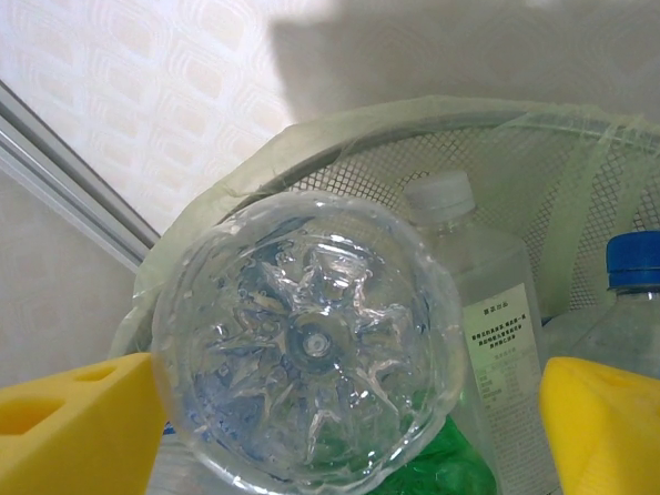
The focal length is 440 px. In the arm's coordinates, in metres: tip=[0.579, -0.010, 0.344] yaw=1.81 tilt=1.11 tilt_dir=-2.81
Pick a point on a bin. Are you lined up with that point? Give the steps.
Bin: at (529, 167)
Going straight down, the gripper lands at: (379, 421)
Offset right in the image: about 0.068 m
Offset up in the image: about 0.112 m
Image right, in the arm's axes = (cos(yaw), sin(yaw)) = (cos(1.81), sin(1.81)) = (-0.237, 0.972)
Image up, in the arm's axes = (-sin(yaw), cos(yaw)) = (-0.972, -0.237)
Move = offset right * image right + offset up * image up = 0.068 * (-0.237, 0.972) + 0.112 * (-0.972, -0.237) = (-0.125, 0.040) m
Goal = tip + move = (0.579, -0.010) + (-0.125, 0.040) = (0.454, 0.030) m
Length of the move = sqrt((-0.125)^2 + 0.040^2) = 0.131 m
Lined up (within 0.02 m)? 0.131 >= 0.02, so no
